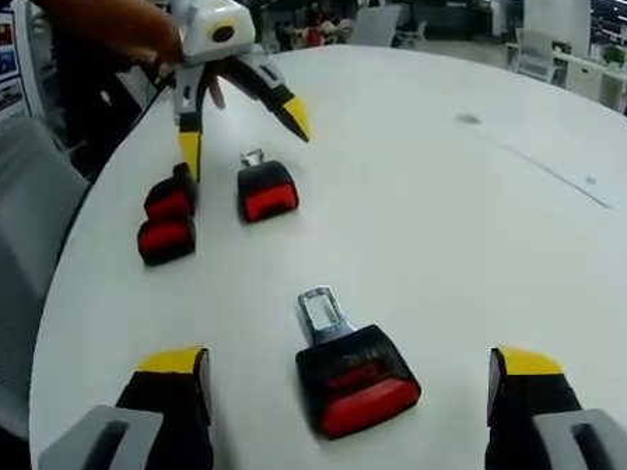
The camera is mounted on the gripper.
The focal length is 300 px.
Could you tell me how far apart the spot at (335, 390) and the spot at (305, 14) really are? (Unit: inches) 257.8 in
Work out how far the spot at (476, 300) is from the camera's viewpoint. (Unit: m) 0.164 m
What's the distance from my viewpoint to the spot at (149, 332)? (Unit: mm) 182 mm
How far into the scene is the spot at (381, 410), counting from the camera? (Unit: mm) 110 mm
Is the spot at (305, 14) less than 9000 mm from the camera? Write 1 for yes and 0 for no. 1
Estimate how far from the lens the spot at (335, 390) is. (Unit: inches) 4.4 in
